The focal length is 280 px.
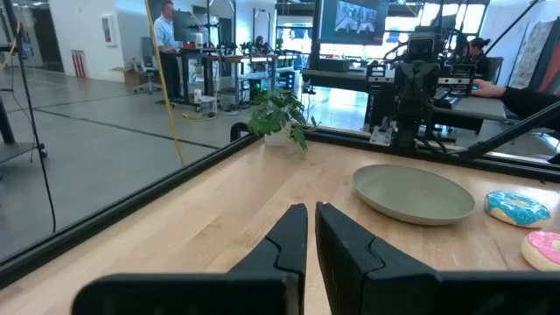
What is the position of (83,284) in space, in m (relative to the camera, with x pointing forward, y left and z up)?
(0.288, 0.204, -0.128)

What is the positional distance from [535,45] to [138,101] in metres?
4.92

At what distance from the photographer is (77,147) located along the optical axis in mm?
2500

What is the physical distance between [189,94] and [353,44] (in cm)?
320.7

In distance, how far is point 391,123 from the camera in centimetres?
78.7

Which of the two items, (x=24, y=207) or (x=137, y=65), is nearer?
(x=24, y=207)

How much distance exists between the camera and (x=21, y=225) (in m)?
1.50

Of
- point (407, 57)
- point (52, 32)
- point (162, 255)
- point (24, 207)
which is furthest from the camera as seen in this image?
point (52, 32)

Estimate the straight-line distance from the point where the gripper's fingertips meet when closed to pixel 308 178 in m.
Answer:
0.43

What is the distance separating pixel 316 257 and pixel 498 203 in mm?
323

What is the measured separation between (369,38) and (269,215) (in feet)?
4.07

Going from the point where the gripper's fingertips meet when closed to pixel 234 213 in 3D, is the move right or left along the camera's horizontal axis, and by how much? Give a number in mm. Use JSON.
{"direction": "left", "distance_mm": 81}

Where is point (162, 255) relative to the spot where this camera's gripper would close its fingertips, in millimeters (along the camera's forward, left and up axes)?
(223, 152, -93)

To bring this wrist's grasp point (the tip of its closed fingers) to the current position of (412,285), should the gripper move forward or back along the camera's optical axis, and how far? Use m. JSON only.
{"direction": "back", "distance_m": 0.068}

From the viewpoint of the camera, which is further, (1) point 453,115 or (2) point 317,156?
(1) point 453,115

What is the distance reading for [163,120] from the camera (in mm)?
3396

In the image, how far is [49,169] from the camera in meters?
2.09

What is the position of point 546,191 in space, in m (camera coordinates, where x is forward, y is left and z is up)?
(0.542, -0.511, -0.060)

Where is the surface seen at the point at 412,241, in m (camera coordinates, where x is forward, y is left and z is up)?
(0.376, -0.174, -0.110)

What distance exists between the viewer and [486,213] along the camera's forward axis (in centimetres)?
45.3

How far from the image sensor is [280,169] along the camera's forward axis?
0.57 m

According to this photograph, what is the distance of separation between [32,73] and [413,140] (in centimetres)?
616.5

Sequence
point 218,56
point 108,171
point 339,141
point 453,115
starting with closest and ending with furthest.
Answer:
point 339,141, point 453,115, point 108,171, point 218,56

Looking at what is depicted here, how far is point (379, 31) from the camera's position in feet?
4.63

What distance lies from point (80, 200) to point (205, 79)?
250.3cm

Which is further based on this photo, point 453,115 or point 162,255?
point 453,115

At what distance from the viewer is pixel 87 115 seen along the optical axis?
3.40m
